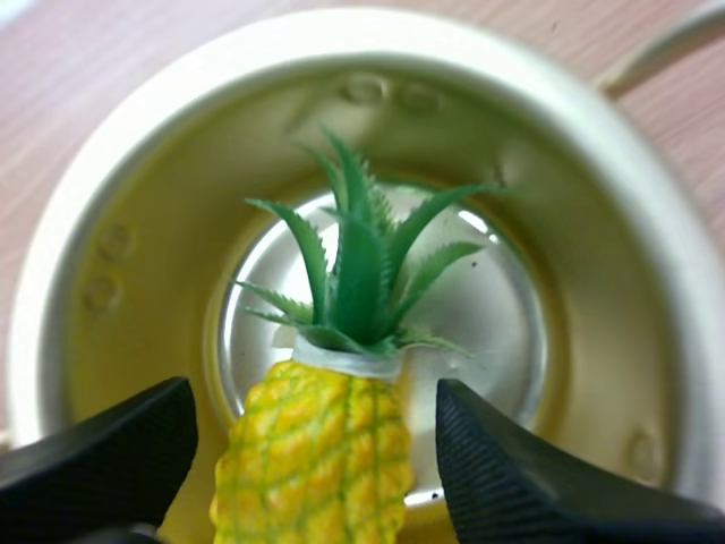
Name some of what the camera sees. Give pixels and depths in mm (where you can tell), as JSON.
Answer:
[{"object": "seemingly light pineapple", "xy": [316, 453]}, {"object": "pot", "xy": [95, 238], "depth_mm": 117}]

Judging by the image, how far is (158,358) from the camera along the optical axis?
0.150 m

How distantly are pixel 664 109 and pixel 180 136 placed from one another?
0.159 meters

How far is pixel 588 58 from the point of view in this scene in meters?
0.157

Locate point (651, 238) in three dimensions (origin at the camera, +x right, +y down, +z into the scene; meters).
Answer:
(0.055, -0.007, 0.083)

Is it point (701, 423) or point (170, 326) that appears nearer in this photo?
point (701, 423)

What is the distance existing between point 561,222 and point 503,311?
1.88 inches

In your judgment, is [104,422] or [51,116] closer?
[104,422]

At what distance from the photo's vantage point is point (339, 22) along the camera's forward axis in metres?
0.099

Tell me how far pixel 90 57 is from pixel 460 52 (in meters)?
0.182

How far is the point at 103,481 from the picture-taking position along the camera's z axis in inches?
3.10

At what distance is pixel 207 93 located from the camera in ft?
0.349

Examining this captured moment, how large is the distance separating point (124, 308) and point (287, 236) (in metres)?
0.061

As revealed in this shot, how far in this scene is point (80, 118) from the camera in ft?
0.635

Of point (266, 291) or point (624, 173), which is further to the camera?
point (266, 291)

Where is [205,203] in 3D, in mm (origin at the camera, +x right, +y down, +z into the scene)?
(-51, -24, 141)

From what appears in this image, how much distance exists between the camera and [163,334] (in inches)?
5.99

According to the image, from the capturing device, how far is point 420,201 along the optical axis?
158 millimetres
